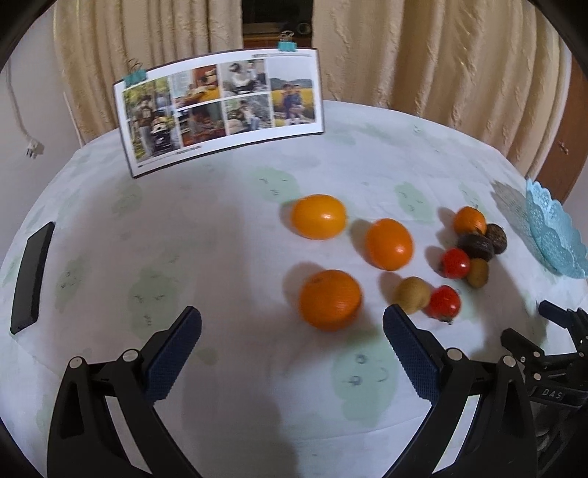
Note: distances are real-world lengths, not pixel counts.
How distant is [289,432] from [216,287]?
11.1 centimetres

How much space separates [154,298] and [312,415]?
0.137 m

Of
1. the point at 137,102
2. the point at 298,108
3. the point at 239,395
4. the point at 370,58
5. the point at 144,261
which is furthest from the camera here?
the point at 370,58

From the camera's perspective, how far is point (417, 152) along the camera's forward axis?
0.311 m

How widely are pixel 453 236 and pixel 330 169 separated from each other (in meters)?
0.162

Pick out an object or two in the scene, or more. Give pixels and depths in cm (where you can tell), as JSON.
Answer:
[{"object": "red tomato", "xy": [443, 302], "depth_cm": 13.0}, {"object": "mandarin", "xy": [469, 220], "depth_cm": 17.6}, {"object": "brown fruit", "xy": [412, 293], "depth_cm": 13.3}, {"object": "photo board", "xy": [220, 107], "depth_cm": 24.9}, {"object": "black phone", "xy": [31, 279]}]

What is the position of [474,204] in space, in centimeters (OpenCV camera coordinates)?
(25.4, -5.3, 23.5)

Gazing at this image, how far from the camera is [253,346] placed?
131 millimetres

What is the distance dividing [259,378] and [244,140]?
284mm

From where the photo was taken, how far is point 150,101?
0.676 ft

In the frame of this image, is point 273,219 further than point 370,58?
No

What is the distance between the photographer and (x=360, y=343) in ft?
0.432

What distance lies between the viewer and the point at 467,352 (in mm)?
121

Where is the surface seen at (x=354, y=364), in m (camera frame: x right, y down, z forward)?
(0.040, 0.076, 0.123)

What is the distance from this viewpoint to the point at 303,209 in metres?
0.169

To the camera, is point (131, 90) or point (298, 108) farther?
point (298, 108)

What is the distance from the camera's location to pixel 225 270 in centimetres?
16.5

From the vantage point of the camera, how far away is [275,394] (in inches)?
4.38
